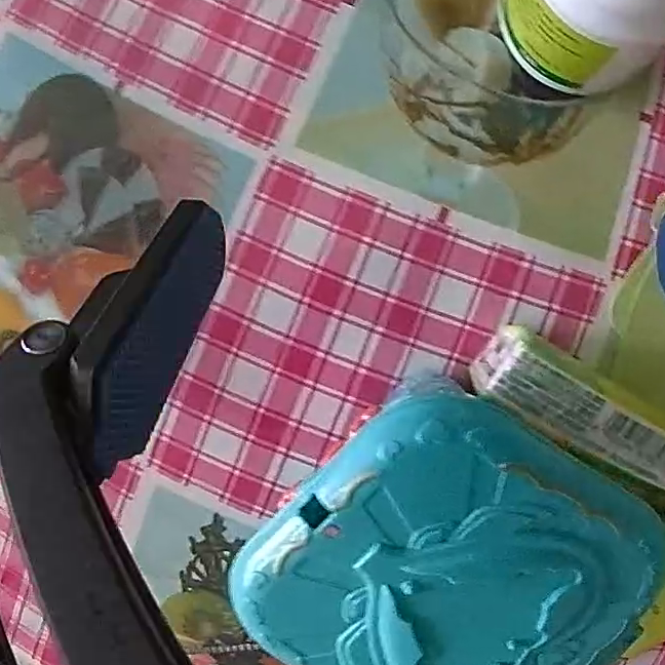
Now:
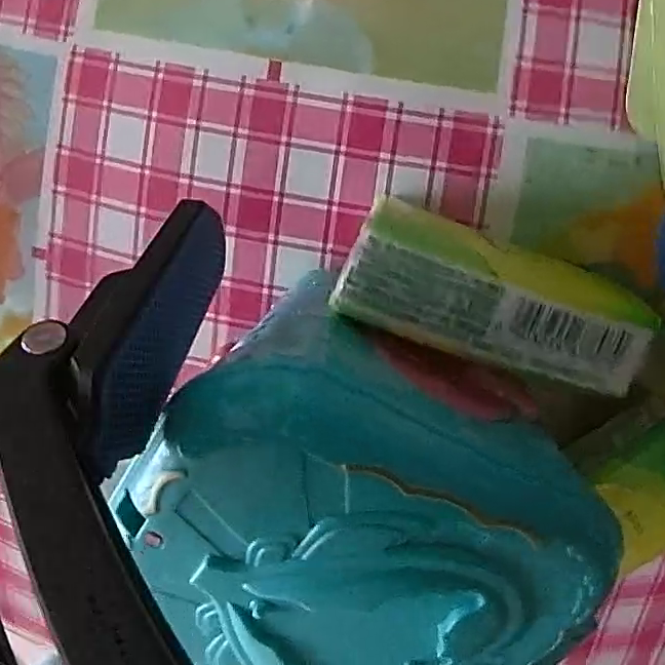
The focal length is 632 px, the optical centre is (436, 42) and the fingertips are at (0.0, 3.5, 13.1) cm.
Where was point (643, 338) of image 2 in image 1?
out of view
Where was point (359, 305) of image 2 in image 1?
[504, 398]
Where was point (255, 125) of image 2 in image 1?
[418, 252]
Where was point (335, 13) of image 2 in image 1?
[496, 181]
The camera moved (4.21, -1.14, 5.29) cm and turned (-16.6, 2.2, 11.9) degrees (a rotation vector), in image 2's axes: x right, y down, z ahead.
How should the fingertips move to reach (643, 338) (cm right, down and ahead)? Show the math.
In image 1: out of view, so can't triangulate
Depth by eye ≈ 11.3 cm
Right of the camera ≈ 4.2 cm
Down from the camera ≈ 6.0 cm
From the fingertips = (right, down, depth) - fingertips = (4.2, 6.0, 11.3) - (0.0, 3.5, 13.1) = (4.2, 2.5, -1.8) cm
If I closed now, would that point be between the fingertips? no
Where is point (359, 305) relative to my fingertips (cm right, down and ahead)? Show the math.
In image 1: (504, 398)
Lens distortion: too large to triangulate
Depth by eye ≈ 11.1 cm
Right of the camera ≈ -1.4 cm
Down from the camera ≈ 5.0 cm
From the fingertips = (right, down, depth) - fingertips = (-1.4, 5.0, 11.1) - (0.0, 3.5, 13.1) = (-1.4, 1.5, -2.0) cm
If I closed now, would that point be between the fingertips? yes
